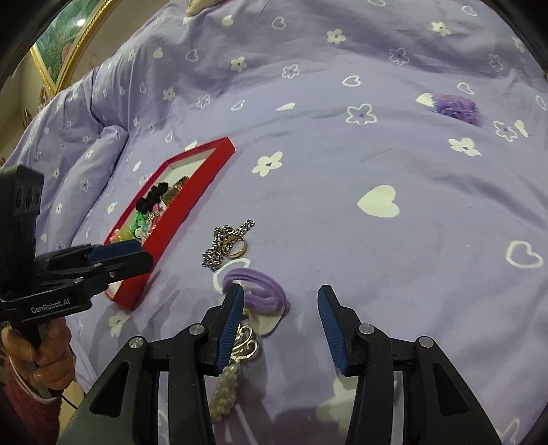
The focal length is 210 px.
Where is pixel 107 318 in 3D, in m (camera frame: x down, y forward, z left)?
(0.105, 0.184, 0.217)

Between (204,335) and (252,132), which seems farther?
(252,132)

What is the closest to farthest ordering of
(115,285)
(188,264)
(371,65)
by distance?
1. (188,264)
2. (115,285)
3. (371,65)

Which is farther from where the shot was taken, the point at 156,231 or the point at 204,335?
the point at 156,231

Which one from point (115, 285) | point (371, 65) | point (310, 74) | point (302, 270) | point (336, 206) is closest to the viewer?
point (302, 270)

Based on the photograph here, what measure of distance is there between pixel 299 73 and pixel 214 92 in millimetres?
230

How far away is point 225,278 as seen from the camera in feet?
0.480

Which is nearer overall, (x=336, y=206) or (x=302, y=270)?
(x=302, y=270)

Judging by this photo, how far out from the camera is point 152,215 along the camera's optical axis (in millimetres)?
277

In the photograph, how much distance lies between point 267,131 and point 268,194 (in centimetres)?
14.2

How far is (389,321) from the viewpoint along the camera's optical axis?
0.347ft

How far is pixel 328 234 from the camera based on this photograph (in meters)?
0.164

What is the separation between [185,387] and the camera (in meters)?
0.047

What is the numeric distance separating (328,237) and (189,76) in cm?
58.5

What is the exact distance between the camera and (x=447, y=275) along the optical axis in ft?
0.344

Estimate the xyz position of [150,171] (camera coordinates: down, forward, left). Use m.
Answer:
(-0.160, 0.445, 0.323)

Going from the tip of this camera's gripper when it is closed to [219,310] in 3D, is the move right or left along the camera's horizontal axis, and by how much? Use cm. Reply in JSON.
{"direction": "left", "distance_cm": 2.9}

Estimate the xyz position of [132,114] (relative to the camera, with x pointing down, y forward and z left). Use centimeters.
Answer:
(-45.4, 55.4, 55.4)

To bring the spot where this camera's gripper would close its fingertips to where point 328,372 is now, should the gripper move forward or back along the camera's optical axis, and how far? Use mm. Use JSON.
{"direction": "back", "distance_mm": 31}

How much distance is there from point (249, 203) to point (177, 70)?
1.752 feet

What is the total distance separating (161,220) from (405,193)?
0.260m

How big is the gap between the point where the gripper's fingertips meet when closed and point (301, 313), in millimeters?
20

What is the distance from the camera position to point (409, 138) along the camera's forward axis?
18.7cm

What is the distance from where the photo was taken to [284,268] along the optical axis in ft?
0.524

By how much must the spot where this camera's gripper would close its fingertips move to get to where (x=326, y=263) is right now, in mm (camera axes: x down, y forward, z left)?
(-16, 21, -34)

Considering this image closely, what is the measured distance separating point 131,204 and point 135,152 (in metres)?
0.370

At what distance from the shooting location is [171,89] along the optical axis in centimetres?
45.1
